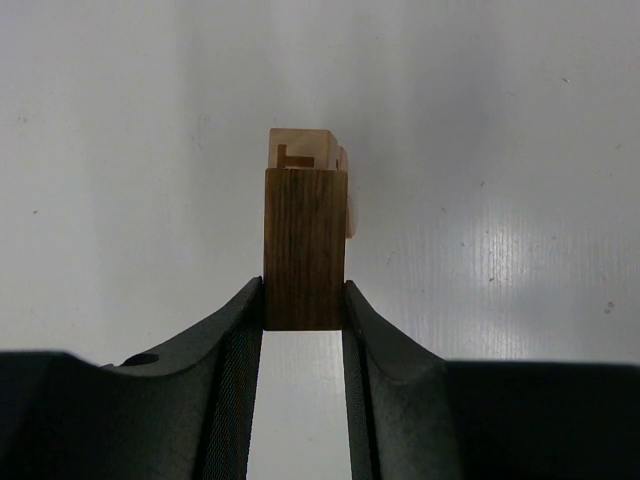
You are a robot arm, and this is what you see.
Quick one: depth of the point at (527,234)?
28 centimetres, roughly.
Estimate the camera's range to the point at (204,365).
Looks like 7 centimetres.
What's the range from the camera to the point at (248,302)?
Around 12 centimetres.
